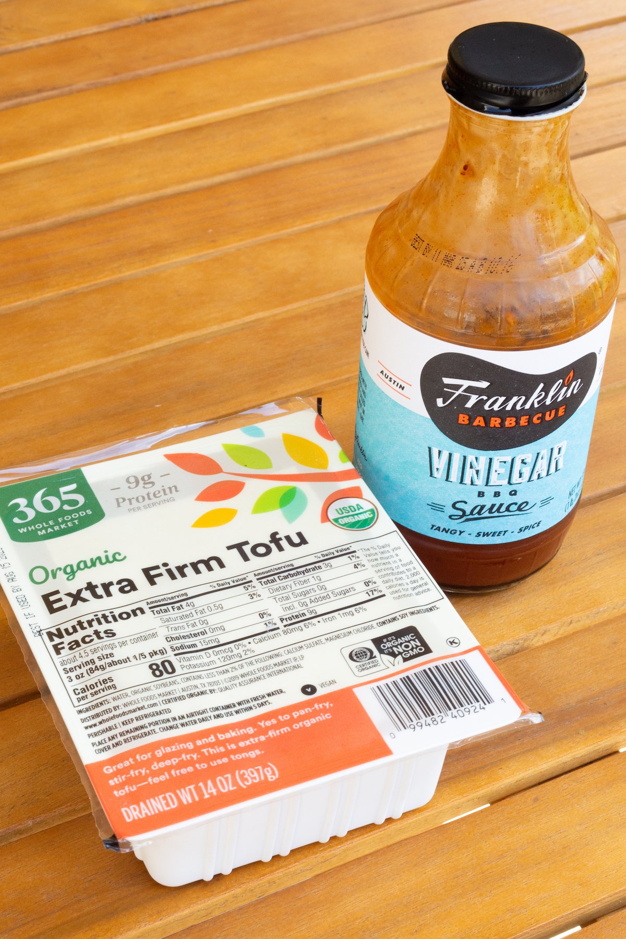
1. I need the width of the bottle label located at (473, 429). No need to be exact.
Approximately 0.08 metres
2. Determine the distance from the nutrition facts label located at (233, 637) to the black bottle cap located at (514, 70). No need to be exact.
Approximately 0.19 metres
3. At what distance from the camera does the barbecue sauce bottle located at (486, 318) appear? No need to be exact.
Approximately 0.49 metres
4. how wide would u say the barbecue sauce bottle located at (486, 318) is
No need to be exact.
Approximately 0.08 metres
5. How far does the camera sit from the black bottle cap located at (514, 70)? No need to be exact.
Approximately 0.46 metres
